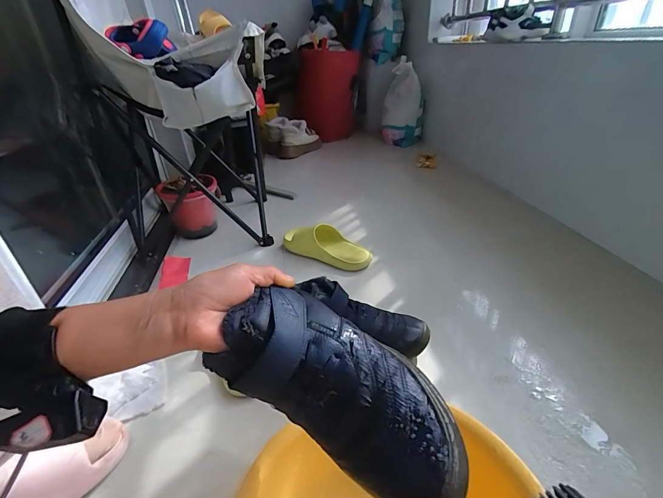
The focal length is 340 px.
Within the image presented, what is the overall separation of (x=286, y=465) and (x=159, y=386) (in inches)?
12.27

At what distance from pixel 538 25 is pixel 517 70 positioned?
0.520 feet

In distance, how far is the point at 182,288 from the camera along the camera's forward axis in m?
0.28

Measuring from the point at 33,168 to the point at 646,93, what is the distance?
5.400ft

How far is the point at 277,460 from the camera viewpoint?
390 millimetres

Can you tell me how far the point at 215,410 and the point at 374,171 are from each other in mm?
1368

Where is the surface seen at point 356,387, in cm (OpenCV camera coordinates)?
(2.1, 11.3, 28.3)

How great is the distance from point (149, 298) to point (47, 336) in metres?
0.07

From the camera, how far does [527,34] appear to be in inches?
40.72

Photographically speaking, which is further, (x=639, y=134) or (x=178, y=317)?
(x=639, y=134)

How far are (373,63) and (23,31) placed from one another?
169.4cm

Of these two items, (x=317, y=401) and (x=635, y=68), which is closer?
(x=317, y=401)

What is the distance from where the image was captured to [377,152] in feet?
6.02

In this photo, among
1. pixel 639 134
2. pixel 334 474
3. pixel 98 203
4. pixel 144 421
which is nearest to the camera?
pixel 334 474

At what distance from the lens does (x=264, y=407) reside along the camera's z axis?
548 millimetres

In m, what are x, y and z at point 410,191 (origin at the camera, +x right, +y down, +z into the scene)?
(0.334, -0.242, 1.455)

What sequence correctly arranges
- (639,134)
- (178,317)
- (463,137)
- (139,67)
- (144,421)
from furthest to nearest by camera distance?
1. (463,137)
2. (639,134)
3. (139,67)
4. (144,421)
5. (178,317)

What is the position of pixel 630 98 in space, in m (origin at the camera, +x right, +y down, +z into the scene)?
(0.894, -0.449, 1.031)

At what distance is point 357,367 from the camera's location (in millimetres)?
292

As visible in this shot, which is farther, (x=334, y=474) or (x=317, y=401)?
(x=334, y=474)

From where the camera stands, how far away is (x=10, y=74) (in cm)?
72.9

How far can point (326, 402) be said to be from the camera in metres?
0.28

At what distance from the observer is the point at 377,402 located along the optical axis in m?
0.28
